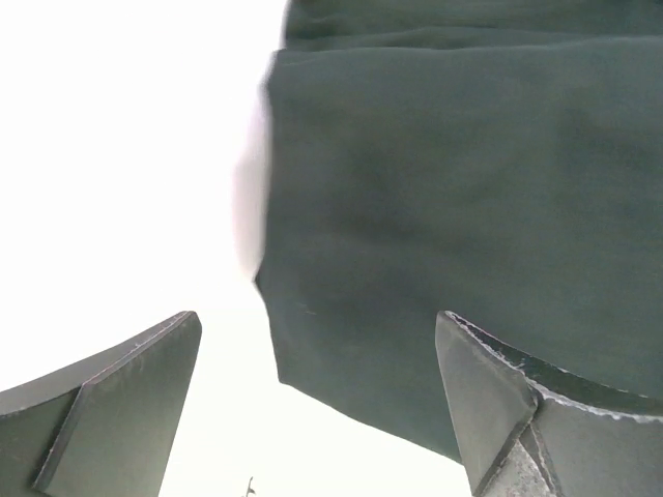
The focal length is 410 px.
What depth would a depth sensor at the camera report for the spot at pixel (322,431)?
Roughly 13.7 in.
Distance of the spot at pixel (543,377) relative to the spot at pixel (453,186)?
Roughly 5.4 in.
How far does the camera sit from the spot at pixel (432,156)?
Roughly 8.1 in.
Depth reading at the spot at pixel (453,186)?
Roughly 8.1 in.
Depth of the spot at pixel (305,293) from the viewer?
Roughly 10.0 in.
